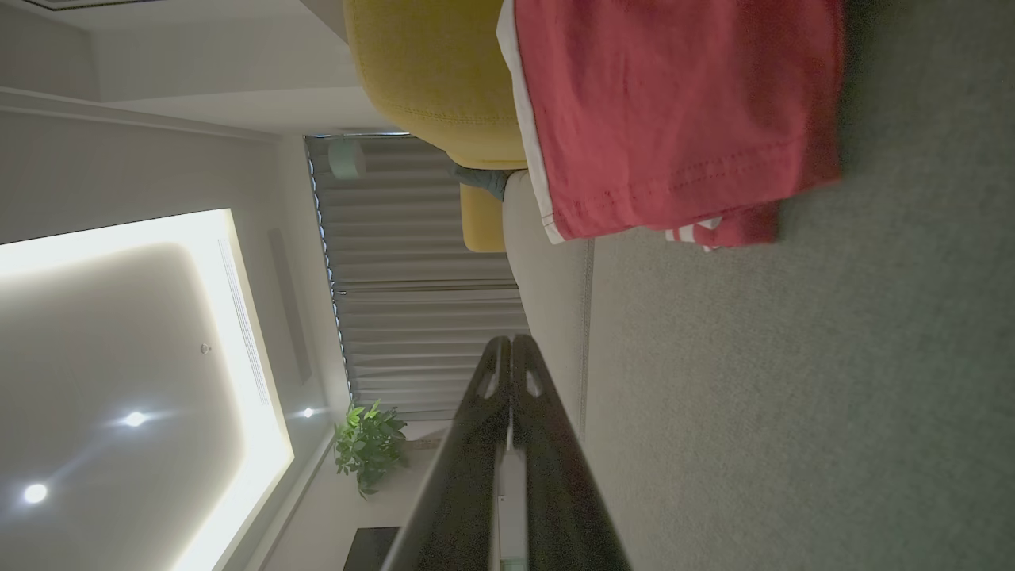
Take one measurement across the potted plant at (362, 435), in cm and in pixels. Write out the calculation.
Physical size ≈ 65.0 cm
Opposite edges: (346, 417), (392, 469)
Size in the image = √((392 - 346)² + (469 - 417)²) = 69 px
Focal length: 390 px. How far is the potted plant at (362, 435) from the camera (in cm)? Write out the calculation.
Depth = focal length · physical size / size in the image = 390 · 65.0 / 69 = 367.4 cm
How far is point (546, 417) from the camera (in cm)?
7.7
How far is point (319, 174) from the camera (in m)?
3.624
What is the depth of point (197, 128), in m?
2.400
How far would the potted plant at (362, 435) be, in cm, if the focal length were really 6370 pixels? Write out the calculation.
Depth = focal length · physical size / size in the image = 6370 · 65.0 / 69 = 6000.7 cm
